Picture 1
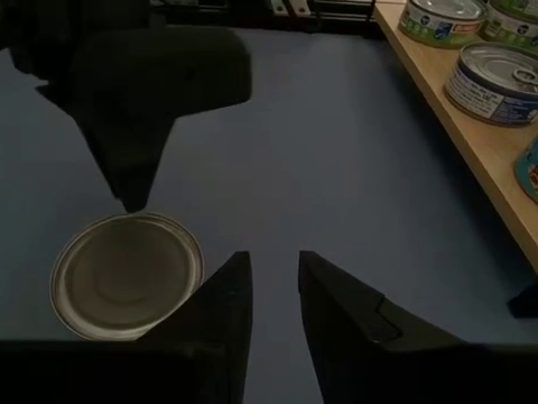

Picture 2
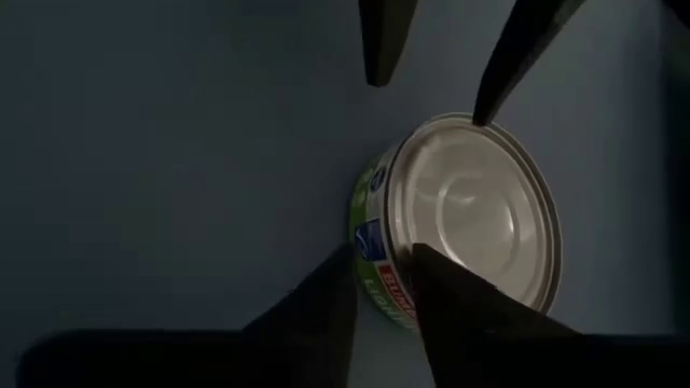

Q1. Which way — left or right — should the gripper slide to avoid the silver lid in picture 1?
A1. right

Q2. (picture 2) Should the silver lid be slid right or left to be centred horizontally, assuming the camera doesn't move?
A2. left

